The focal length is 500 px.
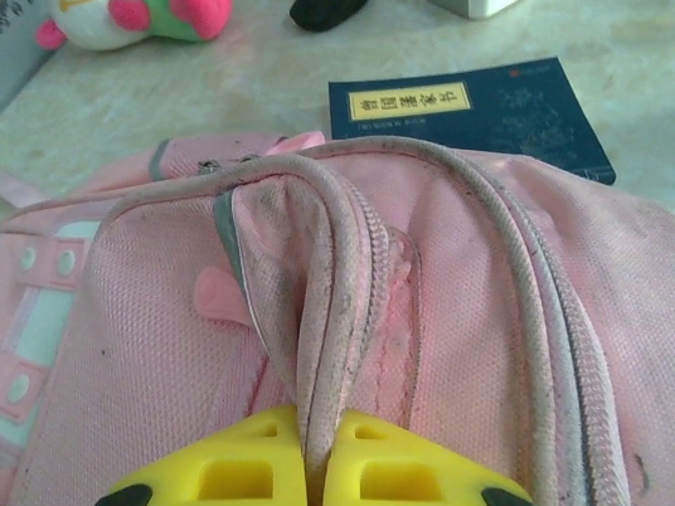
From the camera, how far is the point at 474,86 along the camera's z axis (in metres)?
0.40

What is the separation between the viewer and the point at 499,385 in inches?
4.06

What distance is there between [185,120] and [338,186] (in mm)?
385

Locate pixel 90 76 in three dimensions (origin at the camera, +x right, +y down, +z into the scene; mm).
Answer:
(-264, -189, 512)

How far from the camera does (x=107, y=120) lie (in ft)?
1.51

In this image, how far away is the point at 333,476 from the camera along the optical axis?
0.07 meters

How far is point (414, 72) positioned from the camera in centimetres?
43.7

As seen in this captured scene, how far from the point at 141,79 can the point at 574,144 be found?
1.328ft

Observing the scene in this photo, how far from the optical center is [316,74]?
0.46 metres

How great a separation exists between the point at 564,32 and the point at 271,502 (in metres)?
0.49

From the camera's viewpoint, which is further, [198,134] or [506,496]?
[198,134]

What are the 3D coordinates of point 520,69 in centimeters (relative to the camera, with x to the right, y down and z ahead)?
(14.7, -14.7, 40.1)

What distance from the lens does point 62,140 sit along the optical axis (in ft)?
1.49

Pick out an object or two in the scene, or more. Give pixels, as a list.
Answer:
- backpack (459, 327)

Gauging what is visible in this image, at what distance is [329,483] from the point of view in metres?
0.07

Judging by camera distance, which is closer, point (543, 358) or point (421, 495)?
point (421, 495)

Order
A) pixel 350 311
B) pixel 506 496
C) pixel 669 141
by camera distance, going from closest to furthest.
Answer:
pixel 506 496
pixel 350 311
pixel 669 141

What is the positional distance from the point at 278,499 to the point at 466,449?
0.169ft
